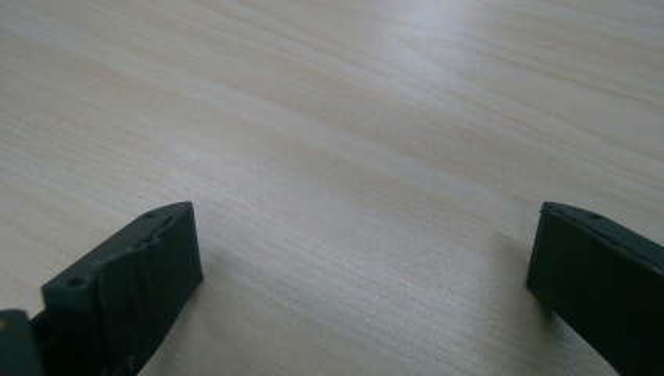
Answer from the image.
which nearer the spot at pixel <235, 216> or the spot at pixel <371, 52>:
The spot at pixel <235, 216>.
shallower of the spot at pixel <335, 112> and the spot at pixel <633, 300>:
The spot at pixel <633, 300>.
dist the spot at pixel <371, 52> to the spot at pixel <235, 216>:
8.8 cm.
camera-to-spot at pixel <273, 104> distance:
13.3 cm.
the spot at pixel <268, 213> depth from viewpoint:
11.4 cm.
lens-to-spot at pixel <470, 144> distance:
12.4 cm.
